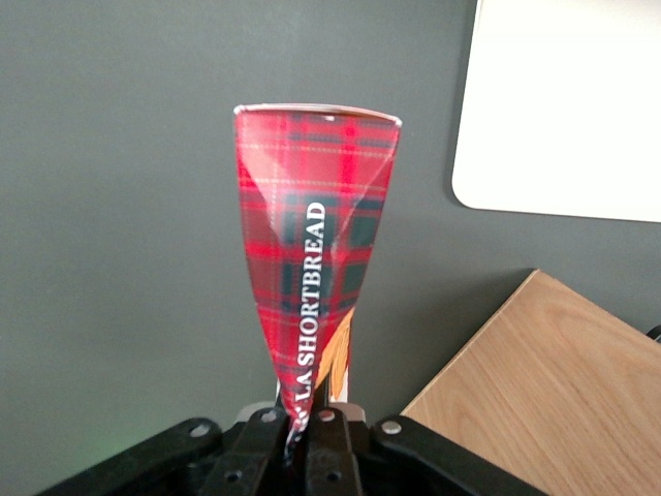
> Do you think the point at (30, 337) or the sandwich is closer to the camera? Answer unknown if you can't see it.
unknown
> Locate the tartan carton with one point. Answer unknown if you can't see it.
(310, 248)
